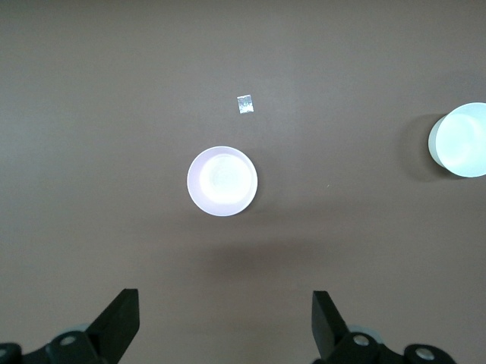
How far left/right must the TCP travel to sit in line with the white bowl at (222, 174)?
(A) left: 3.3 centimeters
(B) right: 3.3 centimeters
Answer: A
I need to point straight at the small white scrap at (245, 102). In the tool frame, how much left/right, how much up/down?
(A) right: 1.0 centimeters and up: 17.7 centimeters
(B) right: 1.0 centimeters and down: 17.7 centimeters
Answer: A
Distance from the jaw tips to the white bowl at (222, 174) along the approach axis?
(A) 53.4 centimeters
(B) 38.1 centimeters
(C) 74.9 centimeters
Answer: B
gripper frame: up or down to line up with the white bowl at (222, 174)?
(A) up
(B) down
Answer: A
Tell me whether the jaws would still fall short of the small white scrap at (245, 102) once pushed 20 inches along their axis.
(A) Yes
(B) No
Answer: B
